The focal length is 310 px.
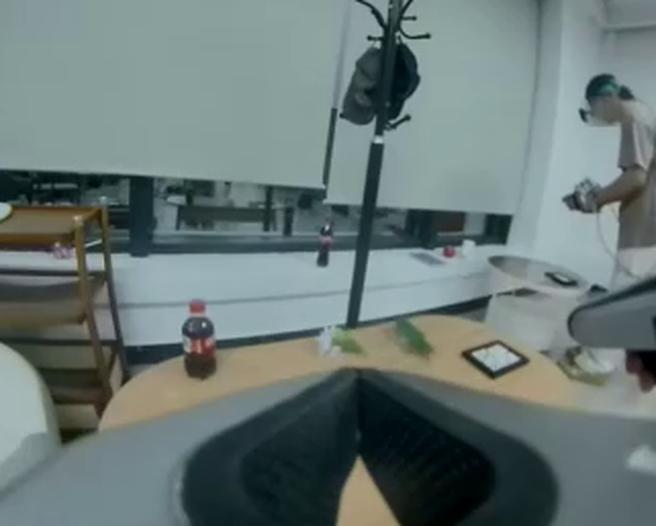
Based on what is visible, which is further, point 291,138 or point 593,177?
point 593,177

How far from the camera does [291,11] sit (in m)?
1.03

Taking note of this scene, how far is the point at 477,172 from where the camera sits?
1.82 meters

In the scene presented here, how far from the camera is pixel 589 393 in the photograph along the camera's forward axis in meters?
1.16

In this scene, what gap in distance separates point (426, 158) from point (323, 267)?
84.4cm

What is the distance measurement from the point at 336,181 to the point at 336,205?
157 millimetres

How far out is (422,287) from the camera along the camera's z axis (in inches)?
64.70

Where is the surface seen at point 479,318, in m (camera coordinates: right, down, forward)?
(0.977, 0.381, 1.890)

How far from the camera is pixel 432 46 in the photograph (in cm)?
135.6

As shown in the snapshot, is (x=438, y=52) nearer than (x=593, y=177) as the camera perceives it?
Yes

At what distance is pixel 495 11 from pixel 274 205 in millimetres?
1918

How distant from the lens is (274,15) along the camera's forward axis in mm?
1017

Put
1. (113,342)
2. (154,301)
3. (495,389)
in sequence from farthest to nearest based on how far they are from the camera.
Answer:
(154,301)
(113,342)
(495,389)

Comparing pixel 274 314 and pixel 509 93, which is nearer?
pixel 274 314

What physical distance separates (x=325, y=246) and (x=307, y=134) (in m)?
0.51

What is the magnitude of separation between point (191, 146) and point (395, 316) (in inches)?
50.57

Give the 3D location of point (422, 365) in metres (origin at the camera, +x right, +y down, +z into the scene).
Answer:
(0.212, 0.238, 0.683)

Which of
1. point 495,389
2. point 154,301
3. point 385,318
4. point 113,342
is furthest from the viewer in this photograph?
point 385,318

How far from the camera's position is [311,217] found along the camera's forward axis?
5.206 feet

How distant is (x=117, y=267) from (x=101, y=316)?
21.1cm

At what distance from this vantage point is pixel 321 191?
1453 millimetres

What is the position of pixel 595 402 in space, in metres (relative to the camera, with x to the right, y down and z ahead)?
(1.206, 0.689, 1.102)

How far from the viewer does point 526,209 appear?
208.6 cm
